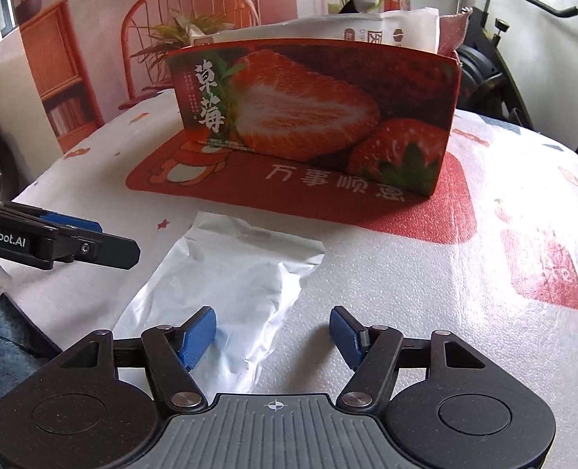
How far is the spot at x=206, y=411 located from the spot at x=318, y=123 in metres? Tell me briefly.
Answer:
Roughly 0.260 metres in a straight line.
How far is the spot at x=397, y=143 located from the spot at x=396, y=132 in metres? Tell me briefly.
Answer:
Roughly 0.011 metres in a straight line.
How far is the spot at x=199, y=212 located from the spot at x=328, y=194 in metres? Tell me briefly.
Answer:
Roughly 0.119 metres in a straight line.
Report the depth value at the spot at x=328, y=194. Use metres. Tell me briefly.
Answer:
Maybe 0.266 metres.
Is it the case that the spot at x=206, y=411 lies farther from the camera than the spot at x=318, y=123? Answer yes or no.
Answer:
no
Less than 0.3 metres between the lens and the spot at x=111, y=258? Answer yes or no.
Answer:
yes
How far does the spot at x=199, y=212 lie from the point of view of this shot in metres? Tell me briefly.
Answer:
Roughly 0.255 metres.
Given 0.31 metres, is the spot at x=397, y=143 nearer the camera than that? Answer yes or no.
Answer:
yes
